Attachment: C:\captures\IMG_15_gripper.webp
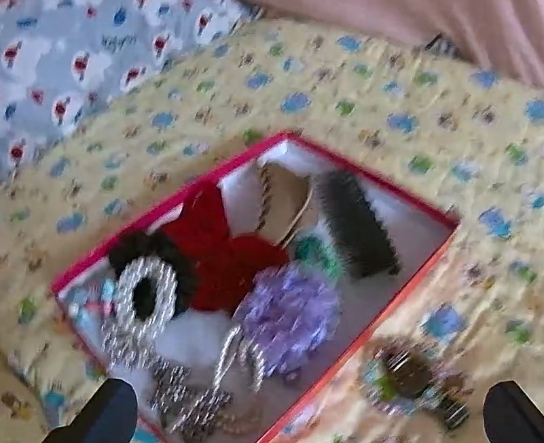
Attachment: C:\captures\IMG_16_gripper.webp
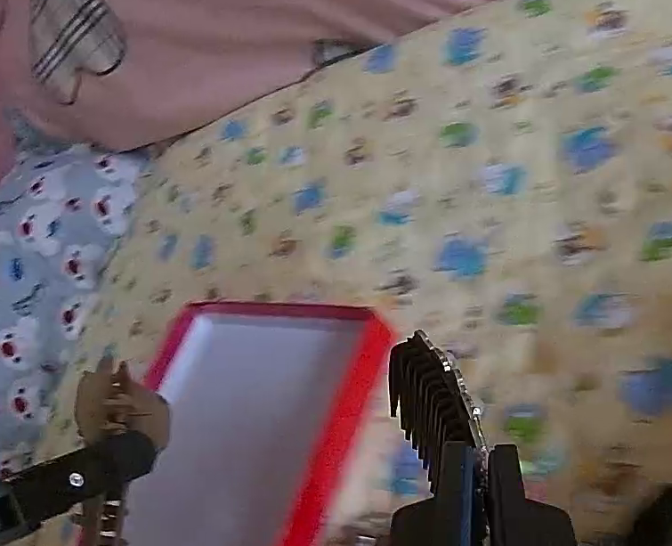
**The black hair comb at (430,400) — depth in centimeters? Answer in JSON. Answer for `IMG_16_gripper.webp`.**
{"value_cm": 16.4}

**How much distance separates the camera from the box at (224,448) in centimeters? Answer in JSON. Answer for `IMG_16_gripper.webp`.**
{"value_cm": 36.0}

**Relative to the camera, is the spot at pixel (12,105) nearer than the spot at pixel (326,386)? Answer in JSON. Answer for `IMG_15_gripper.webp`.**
{"value": false}

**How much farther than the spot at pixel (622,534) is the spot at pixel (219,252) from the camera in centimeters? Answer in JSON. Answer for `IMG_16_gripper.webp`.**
{"value_cm": 34.9}

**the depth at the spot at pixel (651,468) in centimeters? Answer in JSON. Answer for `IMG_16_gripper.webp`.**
{"value_cm": 18.1}

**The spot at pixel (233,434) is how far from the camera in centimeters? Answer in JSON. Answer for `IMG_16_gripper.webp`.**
{"value_cm": 36.3}

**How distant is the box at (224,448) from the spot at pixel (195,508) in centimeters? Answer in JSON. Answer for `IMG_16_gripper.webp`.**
{"value_cm": 4.8}

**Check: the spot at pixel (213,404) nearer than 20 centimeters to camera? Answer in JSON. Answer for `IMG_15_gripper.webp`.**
{"value": false}

